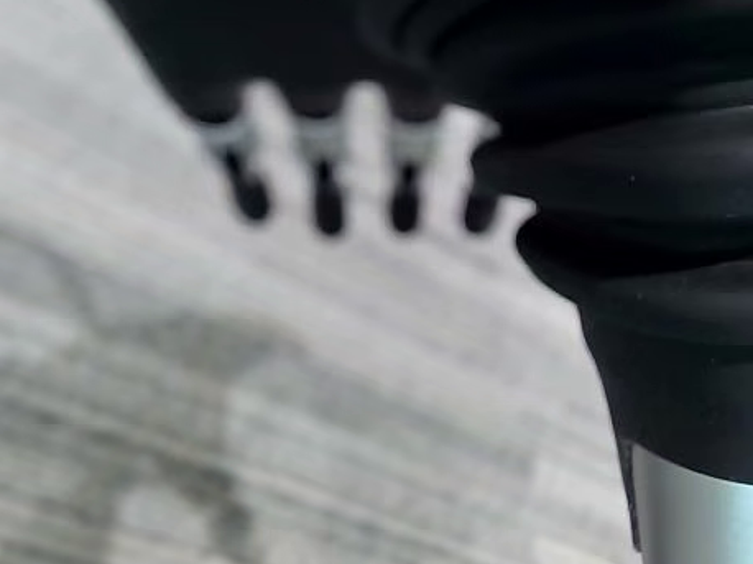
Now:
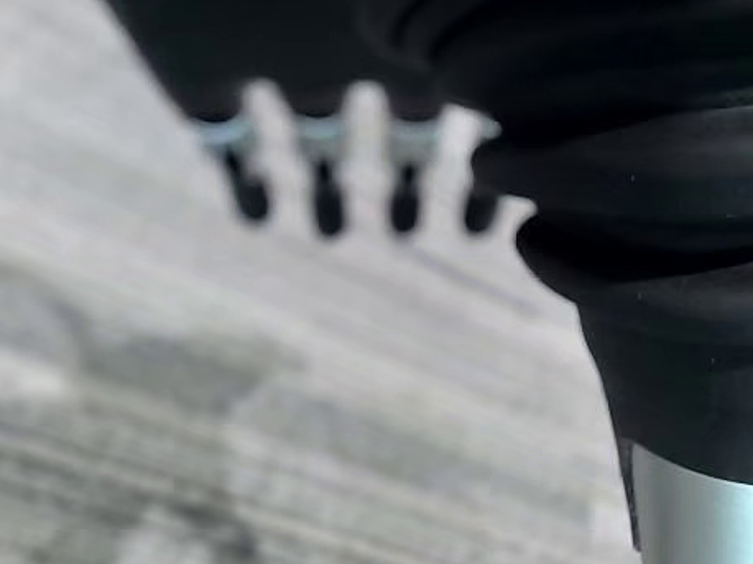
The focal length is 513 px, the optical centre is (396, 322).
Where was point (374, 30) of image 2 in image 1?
on the gripper
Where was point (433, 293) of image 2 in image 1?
[386, 240]
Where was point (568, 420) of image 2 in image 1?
[518, 377]
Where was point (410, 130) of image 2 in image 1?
on the gripper
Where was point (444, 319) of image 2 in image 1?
[396, 267]
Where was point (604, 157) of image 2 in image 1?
on the gripper
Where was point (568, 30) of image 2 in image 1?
on the gripper
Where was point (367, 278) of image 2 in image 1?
hidden
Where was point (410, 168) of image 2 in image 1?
on the gripper
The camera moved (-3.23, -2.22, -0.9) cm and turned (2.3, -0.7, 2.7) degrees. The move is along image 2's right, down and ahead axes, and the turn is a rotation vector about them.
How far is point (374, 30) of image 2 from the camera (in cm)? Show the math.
In image 1: it moves with the camera, so can't triangulate
Depth ≈ 8.0 cm
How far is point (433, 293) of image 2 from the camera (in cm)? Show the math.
In image 1: (386, 240)
Lens distortion: small
Without the rotation = (386, 240) rotated by (-2.3, 0.7, -2.7) degrees = (389, 261)
Parallax in x = 389 - 433 = -44 px
Pixels from centre = 389 - 396 = -7 px
Depth = (focal length · move right - pixels from centre · move ahead) / parallax = (513 · (-3.23) - (-7) · (-0.9)) / (-44) = (-1656.99 - 6.3) / (-44) = -1663.29 / (-44) = 37.8 cm
